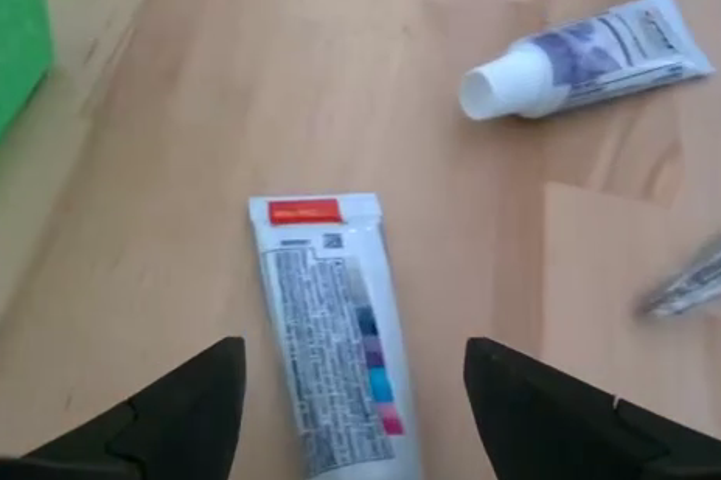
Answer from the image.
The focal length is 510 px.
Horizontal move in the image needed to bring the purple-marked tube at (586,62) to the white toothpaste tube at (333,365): left.
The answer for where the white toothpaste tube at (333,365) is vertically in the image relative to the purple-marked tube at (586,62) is down.
